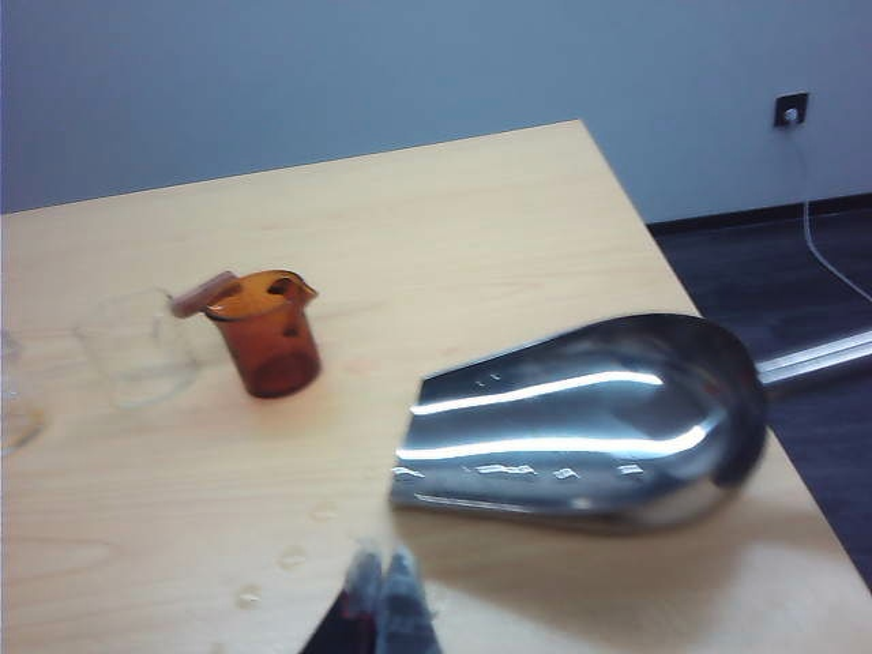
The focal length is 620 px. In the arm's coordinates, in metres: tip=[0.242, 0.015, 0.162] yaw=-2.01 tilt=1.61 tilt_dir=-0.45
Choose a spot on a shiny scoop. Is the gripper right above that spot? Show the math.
Shiny scoop: pixel (586, 416)
Spot straight below the gripper: below the picture
Error right in the picture: about 0.054 m
Error up in the picture: about 0.169 m
Picture right, in the arm's axes = (cos(yaw), sin(yaw)) = (cos(-2.01), sin(-2.01)) = (-0.425, -0.905)
Picture up, in the arm's axes = (-sin(yaw), cos(yaw)) = (0.905, -0.425)
Move = error right * picture right + error up * picture up = 0.054 * (-0.425, -0.905) + 0.169 * (0.905, -0.425) = (0.130, -0.121) m
Target = tip + move = (0.242, 0.015) + (0.130, -0.121) = (0.372, -0.106) m
Distance to move = sqrt(0.130^2 + (-0.121)^2) = 0.178 m
Lined up (within 0.02 m)? 0.178 >= 0.02, so no
